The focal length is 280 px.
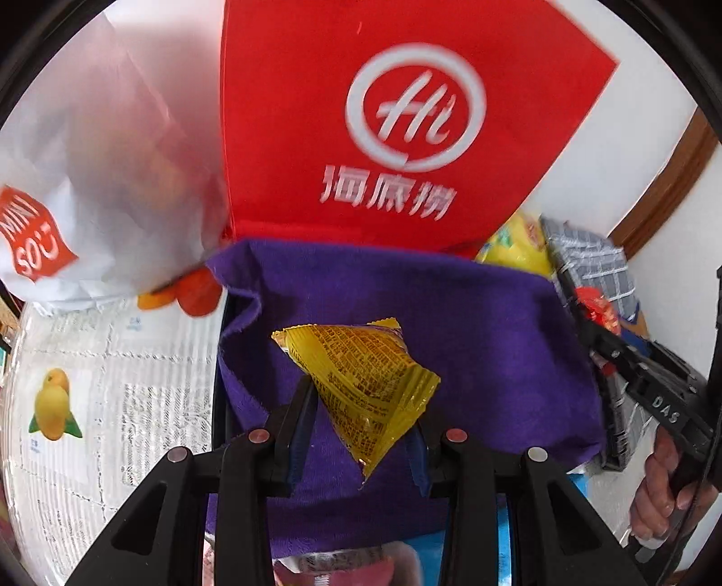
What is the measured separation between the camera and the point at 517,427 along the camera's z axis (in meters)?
0.198

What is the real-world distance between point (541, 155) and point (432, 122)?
8.8 centimetres

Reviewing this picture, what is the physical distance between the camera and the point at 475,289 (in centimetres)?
25.8

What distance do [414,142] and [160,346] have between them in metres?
0.230

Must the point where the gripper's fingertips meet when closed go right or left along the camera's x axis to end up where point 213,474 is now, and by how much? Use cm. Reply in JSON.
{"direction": "left", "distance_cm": 4.2}

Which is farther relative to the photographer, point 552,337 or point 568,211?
point 568,211

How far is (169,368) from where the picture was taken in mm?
168

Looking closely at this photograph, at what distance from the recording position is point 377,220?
0.659 ft

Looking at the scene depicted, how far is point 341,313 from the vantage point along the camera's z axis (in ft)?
0.726

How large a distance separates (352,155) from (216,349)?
164 mm

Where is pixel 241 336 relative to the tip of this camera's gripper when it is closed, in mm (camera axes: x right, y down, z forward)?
(-70, -21, 29)

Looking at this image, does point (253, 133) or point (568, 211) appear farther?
point (568, 211)

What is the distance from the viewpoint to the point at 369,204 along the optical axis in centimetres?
18.8

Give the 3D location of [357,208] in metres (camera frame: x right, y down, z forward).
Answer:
(0.000, -0.076, 0.191)

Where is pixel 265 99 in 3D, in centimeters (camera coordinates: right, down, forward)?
(-4.9, -11.6, 11.1)

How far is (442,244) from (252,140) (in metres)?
0.170

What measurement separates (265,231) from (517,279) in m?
0.252

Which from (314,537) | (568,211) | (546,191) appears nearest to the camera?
(314,537)

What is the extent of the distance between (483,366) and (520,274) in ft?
0.380

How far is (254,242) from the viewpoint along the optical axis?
0.196 m

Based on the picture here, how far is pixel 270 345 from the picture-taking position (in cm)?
19.2

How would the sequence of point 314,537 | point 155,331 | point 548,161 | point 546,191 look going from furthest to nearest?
point 546,191 → point 155,331 → point 548,161 → point 314,537

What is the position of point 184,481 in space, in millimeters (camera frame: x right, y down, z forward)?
(-46, 45, 54)

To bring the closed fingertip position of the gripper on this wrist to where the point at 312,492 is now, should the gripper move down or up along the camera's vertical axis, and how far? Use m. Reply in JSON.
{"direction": "down", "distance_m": 0.078}

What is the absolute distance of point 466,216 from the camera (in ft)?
0.655

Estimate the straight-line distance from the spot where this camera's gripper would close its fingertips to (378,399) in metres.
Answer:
0.043
